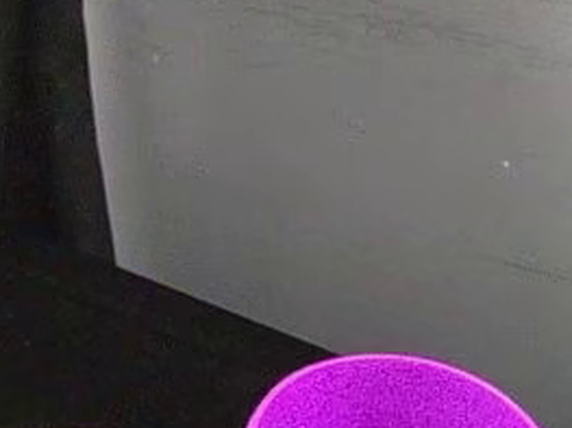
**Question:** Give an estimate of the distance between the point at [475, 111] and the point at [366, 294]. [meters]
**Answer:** 0.231m

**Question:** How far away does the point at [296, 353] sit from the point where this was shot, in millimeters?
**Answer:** 513mm

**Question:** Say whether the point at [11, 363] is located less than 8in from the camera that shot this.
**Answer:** no

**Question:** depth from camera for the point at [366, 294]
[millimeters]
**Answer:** 870mm

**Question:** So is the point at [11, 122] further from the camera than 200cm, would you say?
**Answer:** no

